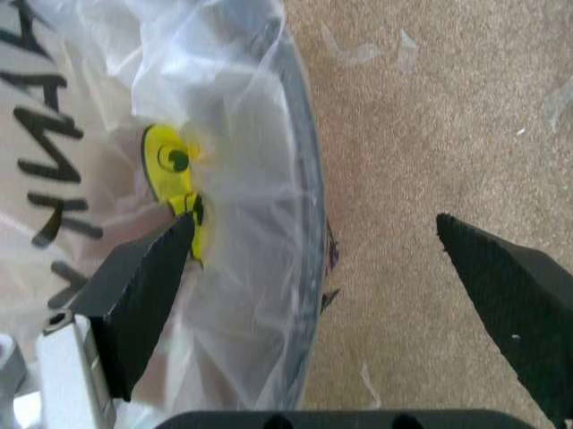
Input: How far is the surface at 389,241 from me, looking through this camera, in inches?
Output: Estimated at 13.3 inches.
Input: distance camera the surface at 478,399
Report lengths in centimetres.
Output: The surface at 478,399 sits about 30.2 centimetres away.
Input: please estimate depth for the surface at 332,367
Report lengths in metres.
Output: Somewhere near 0.337 metres.
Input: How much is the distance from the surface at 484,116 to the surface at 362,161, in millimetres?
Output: Estimated: 140 millimetres.
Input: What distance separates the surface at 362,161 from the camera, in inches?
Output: Roughly 13.9 inches from the viewpoint.
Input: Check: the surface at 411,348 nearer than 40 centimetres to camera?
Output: yes
